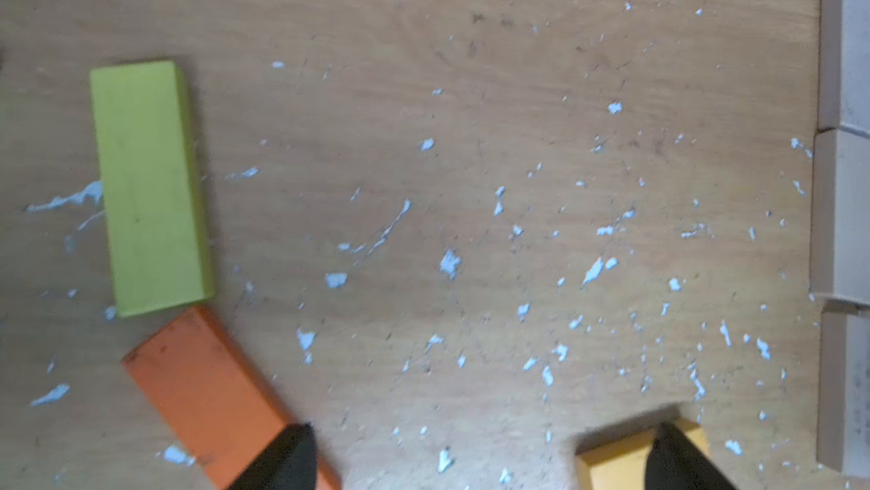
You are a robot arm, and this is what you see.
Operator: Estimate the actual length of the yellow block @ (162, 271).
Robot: 8.8 cm
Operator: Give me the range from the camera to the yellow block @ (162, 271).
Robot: 16.7 cm
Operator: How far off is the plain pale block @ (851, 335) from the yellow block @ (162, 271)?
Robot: 32.7 cm
